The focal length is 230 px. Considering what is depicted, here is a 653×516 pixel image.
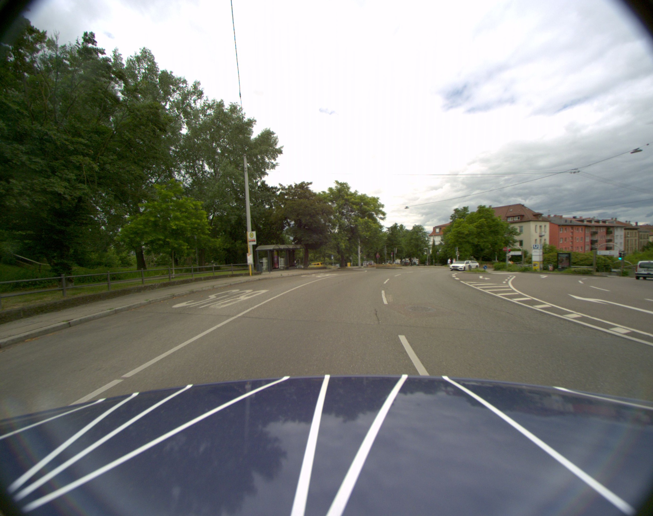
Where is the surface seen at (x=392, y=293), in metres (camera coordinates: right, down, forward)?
(3.07, 1.54, 10.82)

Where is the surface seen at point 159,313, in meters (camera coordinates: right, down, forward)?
(-5.34, 1.67, 7.25)

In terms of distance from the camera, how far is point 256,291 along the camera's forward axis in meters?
11.6

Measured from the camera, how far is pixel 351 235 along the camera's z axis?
31409 millimetres

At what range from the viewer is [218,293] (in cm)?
1113

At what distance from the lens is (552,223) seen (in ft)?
216

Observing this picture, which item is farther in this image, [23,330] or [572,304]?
[572,304]

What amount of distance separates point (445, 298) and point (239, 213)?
24.5 metres

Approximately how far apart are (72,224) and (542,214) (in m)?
83.9

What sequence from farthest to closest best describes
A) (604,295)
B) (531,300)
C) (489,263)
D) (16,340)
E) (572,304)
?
1. (489,263)
2. (604,295)
3. (531,300)
4. (572,304)
5. (16,340)

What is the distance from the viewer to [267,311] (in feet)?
23.7

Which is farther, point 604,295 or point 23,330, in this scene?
point 604,295

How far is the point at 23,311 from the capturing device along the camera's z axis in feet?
19.7

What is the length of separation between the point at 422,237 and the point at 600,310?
44.8 m

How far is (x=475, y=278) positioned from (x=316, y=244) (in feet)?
53.8

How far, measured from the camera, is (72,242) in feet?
27.9

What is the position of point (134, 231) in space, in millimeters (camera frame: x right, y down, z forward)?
(-12197, -1837, 14439)

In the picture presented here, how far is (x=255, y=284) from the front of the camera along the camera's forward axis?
1419 centimetres

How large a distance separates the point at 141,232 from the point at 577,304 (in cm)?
2215

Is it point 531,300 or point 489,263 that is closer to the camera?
point 531,300

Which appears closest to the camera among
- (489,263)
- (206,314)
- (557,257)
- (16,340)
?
(16,340)

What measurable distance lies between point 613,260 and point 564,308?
41.0 meters

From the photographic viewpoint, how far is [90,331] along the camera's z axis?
18.0 ft
